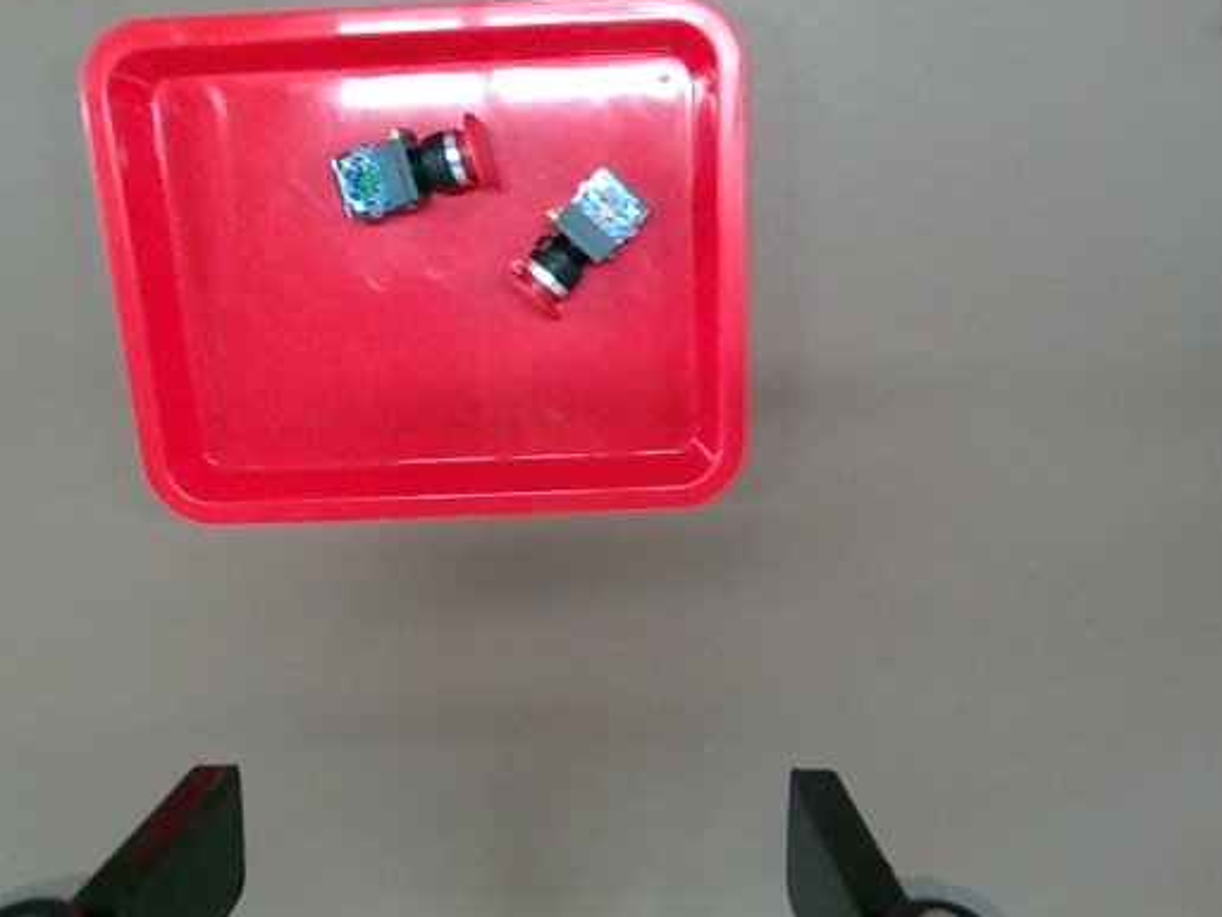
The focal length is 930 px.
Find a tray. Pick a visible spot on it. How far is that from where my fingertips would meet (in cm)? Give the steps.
Where the fingertips would meet: pixel (519, 787), depth ≈ 16.4 cm
Tray: pixel (404, 404), depth ≈ 52.7 cm
Ahead = object depth − fingertip depth = 52.7 − 16.4 = 36.3 cm
Right of the fingertips ≈ -8.8 cm
Down from the fingertips ≈ -8.1 cm
Distance = √(ahead² + right² + down²) = √(36.3² + (-8.8)² + (-8.1)²) = 38.2 cm
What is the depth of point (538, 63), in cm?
47.9
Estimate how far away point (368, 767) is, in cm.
58.9
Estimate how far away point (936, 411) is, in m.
0.526
